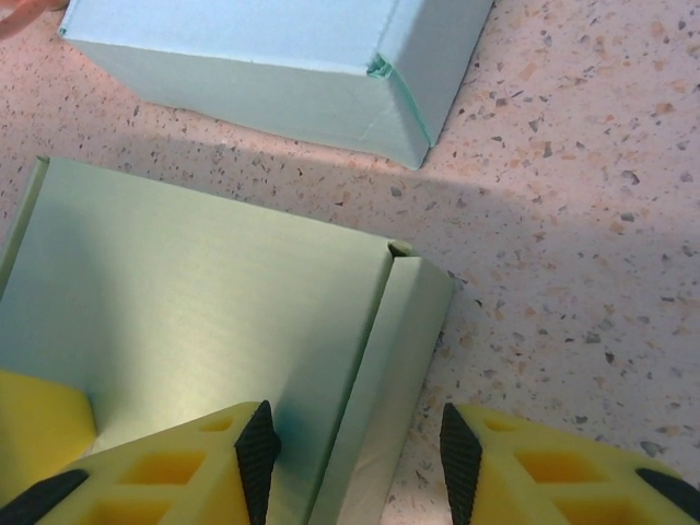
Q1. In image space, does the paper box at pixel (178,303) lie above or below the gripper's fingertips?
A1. Above.

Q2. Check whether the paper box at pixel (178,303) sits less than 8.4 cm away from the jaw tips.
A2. Yes.

